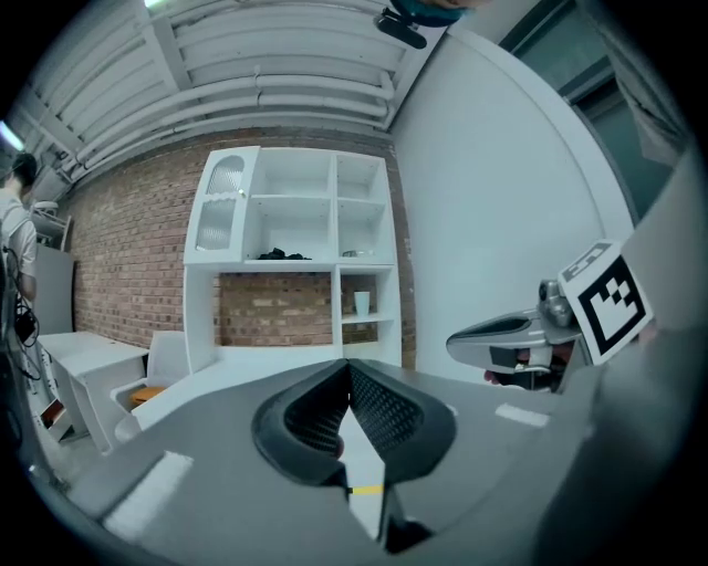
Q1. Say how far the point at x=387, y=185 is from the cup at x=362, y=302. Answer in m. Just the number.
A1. 0.680

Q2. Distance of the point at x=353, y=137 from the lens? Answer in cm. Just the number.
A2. 128.6

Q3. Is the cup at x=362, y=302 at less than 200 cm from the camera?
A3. Yes.

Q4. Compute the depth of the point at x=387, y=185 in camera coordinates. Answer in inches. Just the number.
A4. 34.5

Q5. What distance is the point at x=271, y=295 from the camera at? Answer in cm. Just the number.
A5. 96.9

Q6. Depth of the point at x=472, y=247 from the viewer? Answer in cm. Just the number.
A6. 73.5

